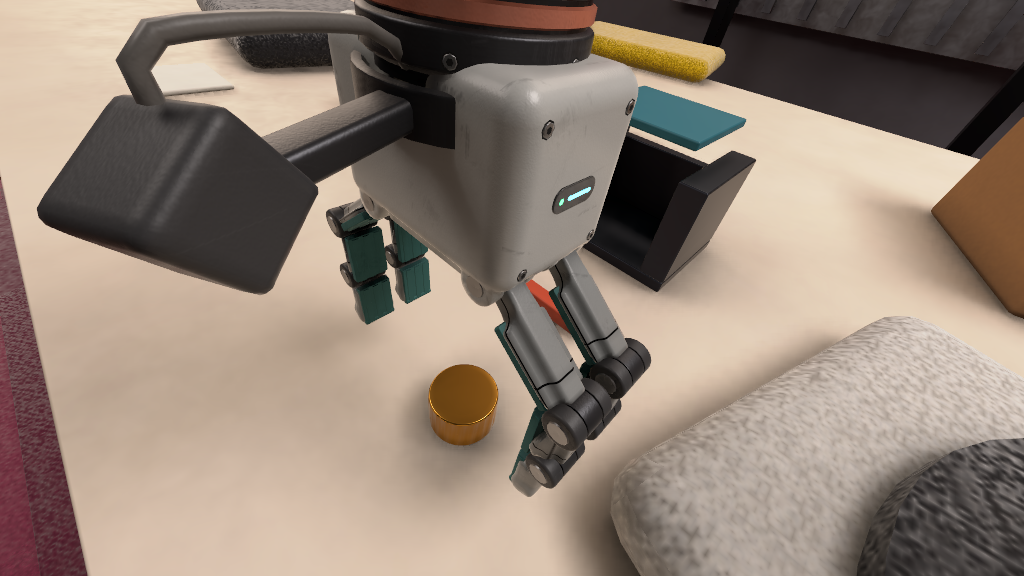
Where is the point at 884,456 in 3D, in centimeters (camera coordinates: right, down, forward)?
(19.4, 8.8, 19.5)

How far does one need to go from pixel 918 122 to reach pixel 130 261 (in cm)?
319.3

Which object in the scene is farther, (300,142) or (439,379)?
(439,379)

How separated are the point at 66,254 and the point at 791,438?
1.746 ft

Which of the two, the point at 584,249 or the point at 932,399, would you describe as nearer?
the point at 932,399

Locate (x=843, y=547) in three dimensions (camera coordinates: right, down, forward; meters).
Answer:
(0.142, 0.111, 0.161)

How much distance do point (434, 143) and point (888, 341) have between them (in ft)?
1.12

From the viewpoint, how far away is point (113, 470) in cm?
19.8

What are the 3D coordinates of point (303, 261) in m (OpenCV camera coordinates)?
(-0.185, -0.023, 0.332)

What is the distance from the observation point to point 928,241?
50.3 cm

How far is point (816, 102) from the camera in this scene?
229.5cm

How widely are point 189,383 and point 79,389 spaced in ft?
0.19

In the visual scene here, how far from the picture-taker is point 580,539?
20.0 centimetres

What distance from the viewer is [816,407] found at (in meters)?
0.21

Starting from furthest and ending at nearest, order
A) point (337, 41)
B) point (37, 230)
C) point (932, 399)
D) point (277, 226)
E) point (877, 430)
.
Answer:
point (37, 230)
point (932, 399)
point (877, 430)
point (337, 41)
point (277, 226)

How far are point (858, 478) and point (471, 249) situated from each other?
224 millimetres

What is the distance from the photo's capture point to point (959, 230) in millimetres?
502

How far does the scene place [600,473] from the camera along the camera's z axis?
22.6 centimetres

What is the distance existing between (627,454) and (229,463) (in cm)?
23.1

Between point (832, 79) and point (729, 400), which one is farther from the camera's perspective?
point (832, 79)

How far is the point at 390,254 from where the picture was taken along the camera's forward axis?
223mm

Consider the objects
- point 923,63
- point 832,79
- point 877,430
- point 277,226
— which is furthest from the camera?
point 832,79

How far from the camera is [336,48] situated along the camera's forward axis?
0.364 feet
